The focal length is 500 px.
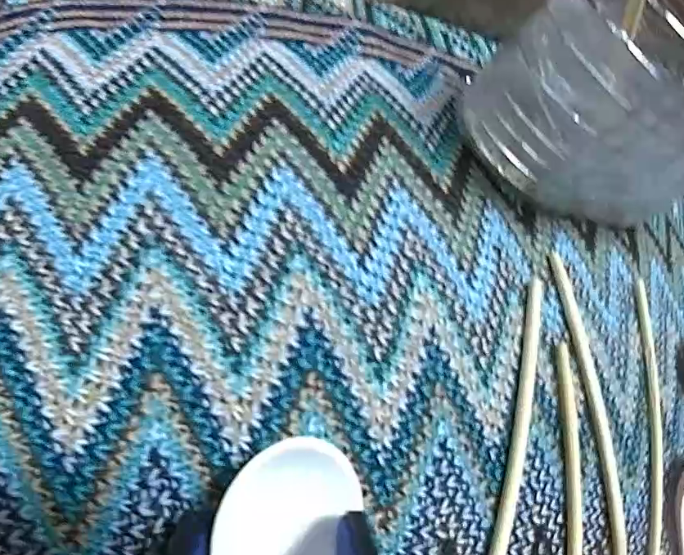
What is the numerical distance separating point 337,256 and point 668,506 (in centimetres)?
19.5

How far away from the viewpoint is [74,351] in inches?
4.51

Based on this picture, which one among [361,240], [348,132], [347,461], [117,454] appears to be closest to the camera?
[117,454]

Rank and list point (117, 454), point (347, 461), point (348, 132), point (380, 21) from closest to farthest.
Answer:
point (117, 454) < point (347, 461) < point (348, 132) < point (380, 21)

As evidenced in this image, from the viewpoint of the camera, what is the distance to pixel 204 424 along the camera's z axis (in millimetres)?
121

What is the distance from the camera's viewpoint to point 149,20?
186 millimetres

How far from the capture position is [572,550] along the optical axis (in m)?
0.149

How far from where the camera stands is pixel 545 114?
184 millimetres

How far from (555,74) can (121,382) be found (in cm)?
18.5

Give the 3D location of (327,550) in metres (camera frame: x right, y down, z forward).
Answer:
(-0.002, 0.070, 0.115)

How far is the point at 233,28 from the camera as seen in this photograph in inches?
7.93

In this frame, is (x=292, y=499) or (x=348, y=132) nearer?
(x=292, y=499)

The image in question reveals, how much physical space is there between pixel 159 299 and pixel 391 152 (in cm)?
11.2

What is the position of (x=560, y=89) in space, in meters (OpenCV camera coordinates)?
(0.085, -0.077, 0.174)

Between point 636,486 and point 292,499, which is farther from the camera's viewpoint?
point 636,486

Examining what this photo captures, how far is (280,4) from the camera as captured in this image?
22.9 cm

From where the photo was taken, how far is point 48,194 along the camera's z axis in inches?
5.30

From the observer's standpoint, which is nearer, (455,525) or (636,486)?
(455,525)

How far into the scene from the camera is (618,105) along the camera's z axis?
0.162 m

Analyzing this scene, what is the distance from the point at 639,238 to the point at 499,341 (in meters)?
0.155

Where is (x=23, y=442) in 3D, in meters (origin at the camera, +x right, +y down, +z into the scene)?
(-0.075, 0.036, 0.096)

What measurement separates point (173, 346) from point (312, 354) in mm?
40

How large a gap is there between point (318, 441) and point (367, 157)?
0.112 metres
